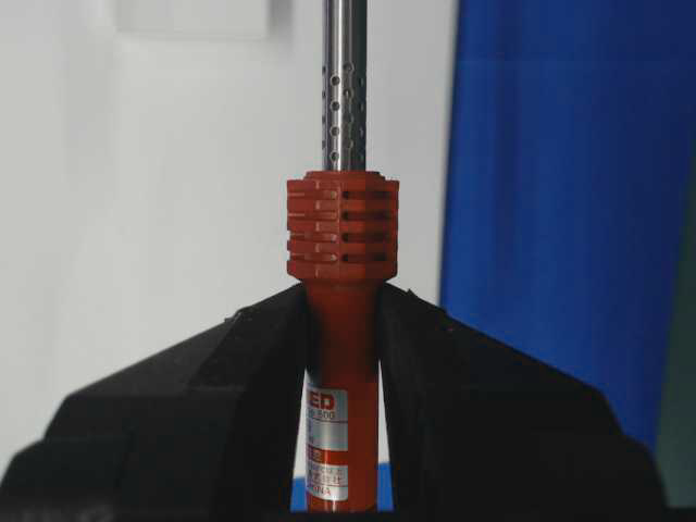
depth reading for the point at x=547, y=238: 0.371 metres
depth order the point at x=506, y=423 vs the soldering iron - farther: the soldering iron
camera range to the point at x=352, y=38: 0.152 metres
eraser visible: NO
